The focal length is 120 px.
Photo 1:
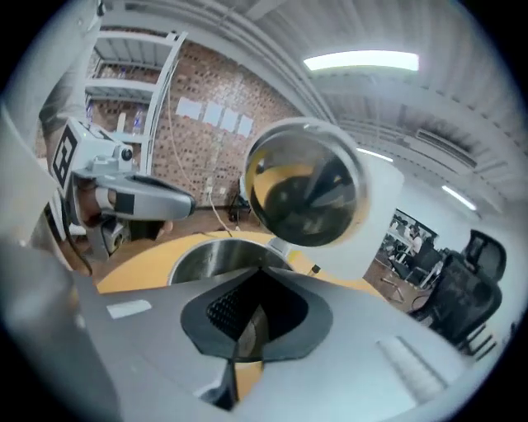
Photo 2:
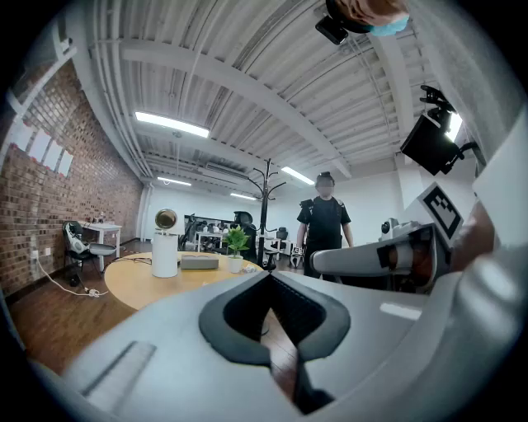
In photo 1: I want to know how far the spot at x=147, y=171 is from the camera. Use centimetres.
~119 cm

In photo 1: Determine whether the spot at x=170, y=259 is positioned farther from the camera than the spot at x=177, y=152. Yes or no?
no

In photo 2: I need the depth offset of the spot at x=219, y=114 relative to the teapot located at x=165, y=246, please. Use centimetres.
~140 cm

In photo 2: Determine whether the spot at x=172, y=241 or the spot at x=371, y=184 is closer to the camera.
the spot at x=172, y=241

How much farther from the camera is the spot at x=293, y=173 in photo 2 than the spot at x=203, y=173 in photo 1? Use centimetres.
106 cm

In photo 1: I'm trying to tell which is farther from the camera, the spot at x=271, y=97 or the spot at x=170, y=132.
the spot at x=271, y=97

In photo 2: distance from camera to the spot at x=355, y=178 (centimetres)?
~315 cm

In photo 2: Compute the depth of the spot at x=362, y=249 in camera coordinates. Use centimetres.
~10 cm

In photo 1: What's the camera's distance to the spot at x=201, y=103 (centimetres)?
~128 cm

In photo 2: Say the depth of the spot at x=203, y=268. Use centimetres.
~73 cm

